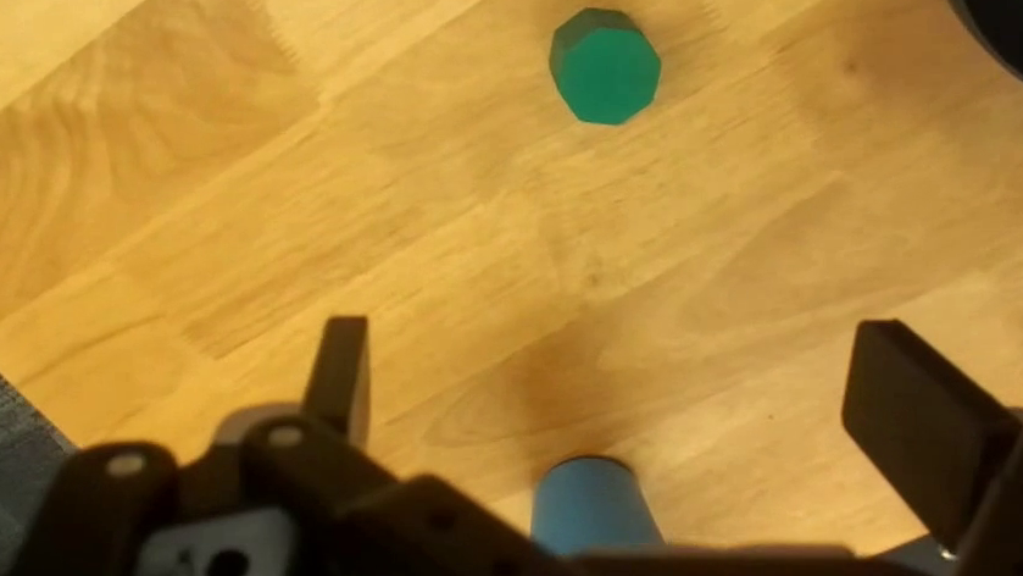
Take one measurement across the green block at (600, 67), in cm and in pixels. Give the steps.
Physical size ≈ 3.7 cm
Endpoints: (562, 95), (644, 37)
Size in pixels = sqrt((644 - 562)^2 + (95 - 37)^2) = 100 px
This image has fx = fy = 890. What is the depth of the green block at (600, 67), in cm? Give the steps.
Distance = focal length * physical size / size in pixels = 890 * 3.7 / 100 = 32.9 cm
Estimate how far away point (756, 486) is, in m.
0.48
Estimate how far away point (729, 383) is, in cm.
45.3
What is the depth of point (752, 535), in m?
0.50
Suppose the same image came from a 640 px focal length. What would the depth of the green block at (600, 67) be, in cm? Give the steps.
Distance = focal length * physical size / size in pixels = 640 * 3.7 / 100 = 23.7 cm
